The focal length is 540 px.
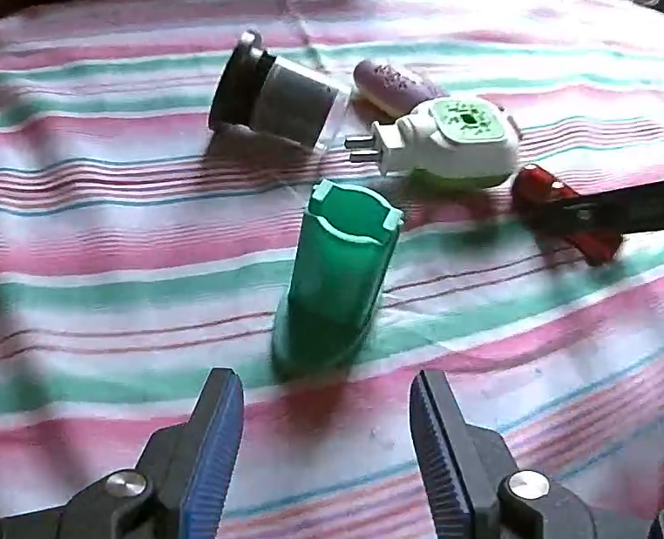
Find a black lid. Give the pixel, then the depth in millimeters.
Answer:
(234, 86), 253 millimeters

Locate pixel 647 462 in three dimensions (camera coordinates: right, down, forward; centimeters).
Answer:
(14.0, 8.8, 19.8)

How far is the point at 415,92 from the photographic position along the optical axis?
0.307m

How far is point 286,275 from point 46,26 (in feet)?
0.955

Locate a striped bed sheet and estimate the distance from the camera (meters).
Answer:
(77,172), 0.246 meters

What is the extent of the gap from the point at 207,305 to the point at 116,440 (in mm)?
70

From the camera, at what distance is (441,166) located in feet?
0.860

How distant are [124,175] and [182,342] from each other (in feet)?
0.333

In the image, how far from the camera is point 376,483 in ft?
0.594

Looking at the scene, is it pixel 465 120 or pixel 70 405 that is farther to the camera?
pixel 465 120

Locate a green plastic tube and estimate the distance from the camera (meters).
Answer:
[338, 281], 0.188 meters

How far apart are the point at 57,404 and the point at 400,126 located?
0.205 m

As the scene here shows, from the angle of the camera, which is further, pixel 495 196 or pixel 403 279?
pixel 495 196

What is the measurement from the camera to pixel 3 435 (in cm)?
16.4

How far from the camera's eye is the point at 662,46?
512 mm

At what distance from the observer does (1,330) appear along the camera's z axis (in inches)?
7.36

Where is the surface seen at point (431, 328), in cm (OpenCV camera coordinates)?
(4.3, 2.6, 23.0)

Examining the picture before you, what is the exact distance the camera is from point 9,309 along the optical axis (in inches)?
7.53

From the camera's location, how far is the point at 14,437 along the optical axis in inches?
6.47

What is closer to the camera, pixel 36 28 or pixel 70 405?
pixel 70 405
